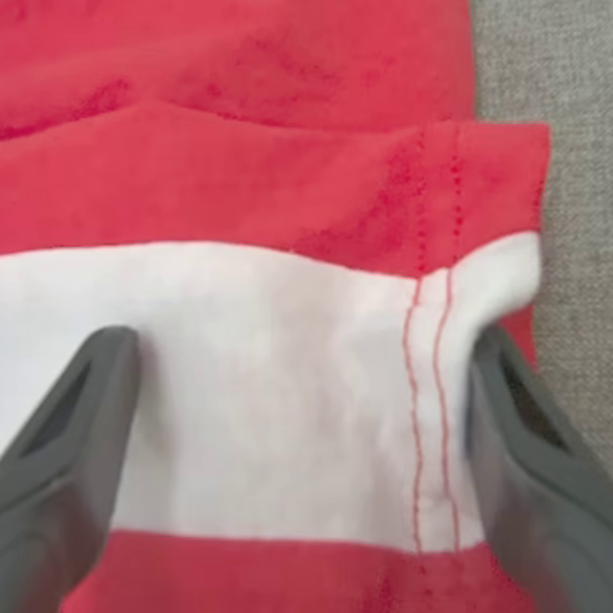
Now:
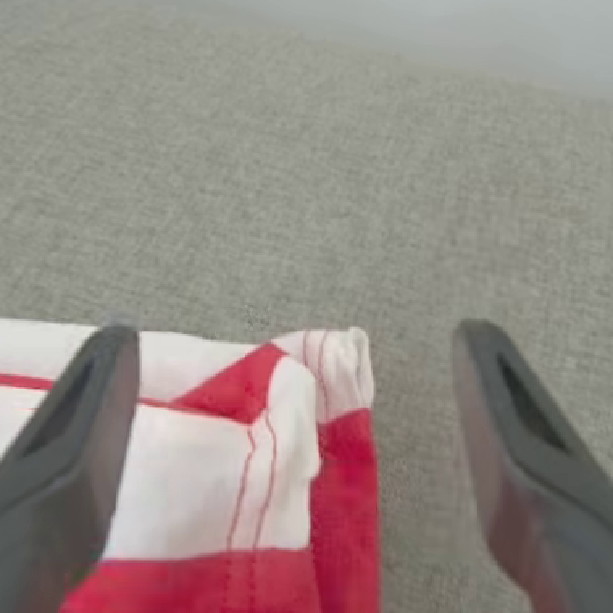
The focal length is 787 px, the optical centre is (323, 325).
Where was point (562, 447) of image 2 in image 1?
on the gripper
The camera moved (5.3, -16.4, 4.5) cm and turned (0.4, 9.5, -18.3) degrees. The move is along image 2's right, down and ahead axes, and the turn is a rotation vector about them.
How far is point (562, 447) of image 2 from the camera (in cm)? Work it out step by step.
Match in image 1: it moves with the camera, so can't triangulate
Estimated depth ≈ 8.8 cm
